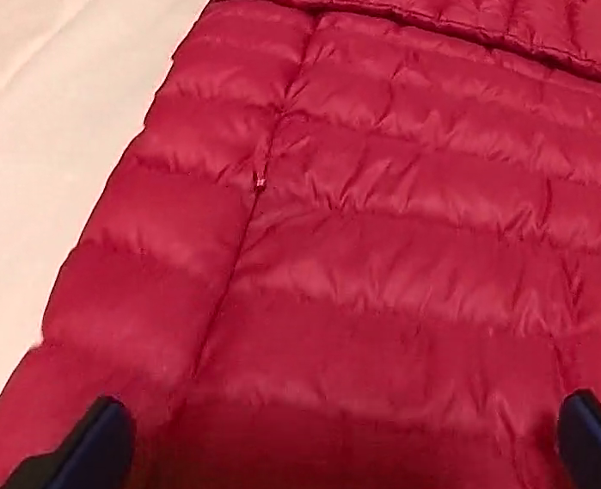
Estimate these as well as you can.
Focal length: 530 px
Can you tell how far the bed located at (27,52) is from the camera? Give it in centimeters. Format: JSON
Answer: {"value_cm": 23.1}
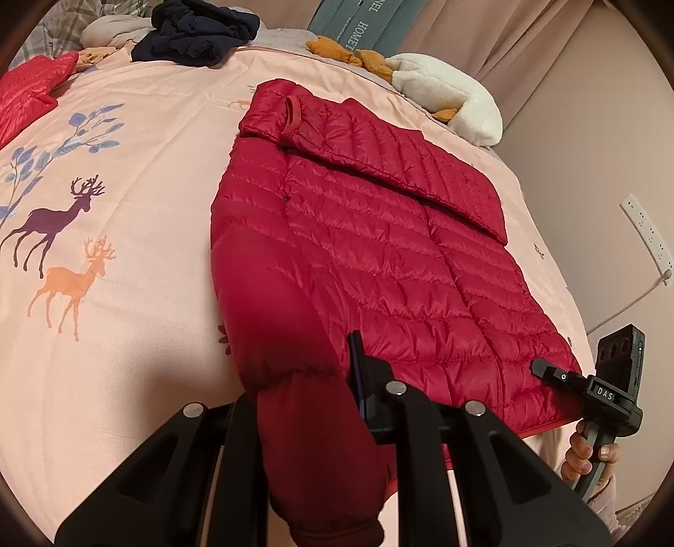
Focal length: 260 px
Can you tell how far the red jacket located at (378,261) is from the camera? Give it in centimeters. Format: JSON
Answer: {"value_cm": 20.5}
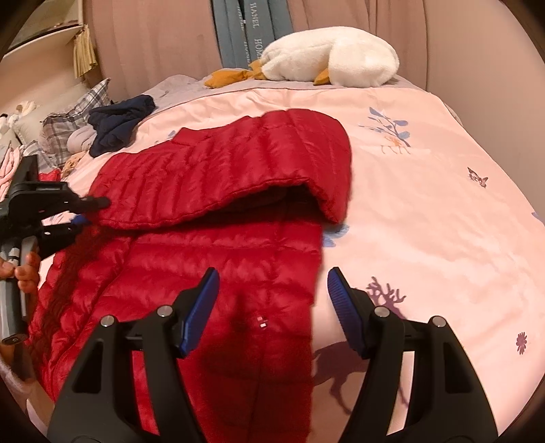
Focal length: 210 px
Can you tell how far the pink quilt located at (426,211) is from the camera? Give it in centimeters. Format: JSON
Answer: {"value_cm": 20.1}
